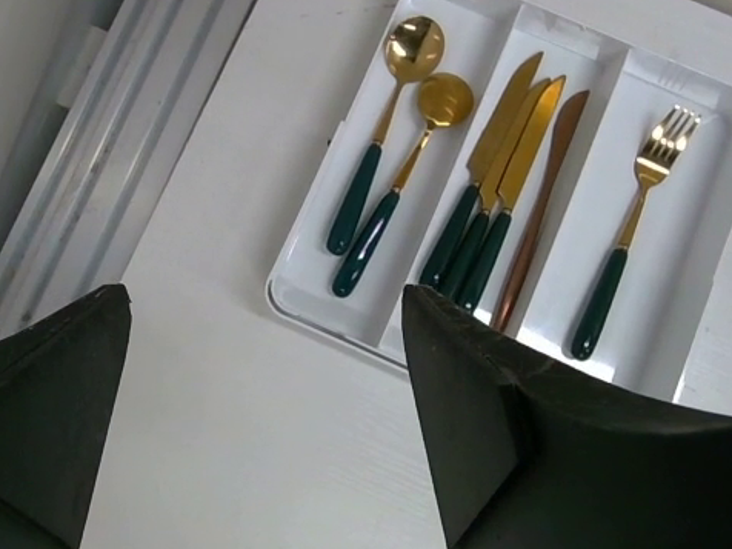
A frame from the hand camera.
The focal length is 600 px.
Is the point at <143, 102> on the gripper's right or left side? left
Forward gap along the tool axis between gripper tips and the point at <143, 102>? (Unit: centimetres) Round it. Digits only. 29
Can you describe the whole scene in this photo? A white divided tray on a pale surface holds two spoons, four knives and one fork, sorted into three compartments. Most of the cutlery is gold with dark green handles, though one knife is a coppery brown all over. Dark gripper fingers reach in from the bottom of the view, and a pale grey ridged structure runs along the upper left.
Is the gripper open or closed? The gripper is open, with a wide gap between its two dark fingers.
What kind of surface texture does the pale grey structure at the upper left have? It has long, straight parallel ridges running along it.
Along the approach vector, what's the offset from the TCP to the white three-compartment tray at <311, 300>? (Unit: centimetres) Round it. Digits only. 15
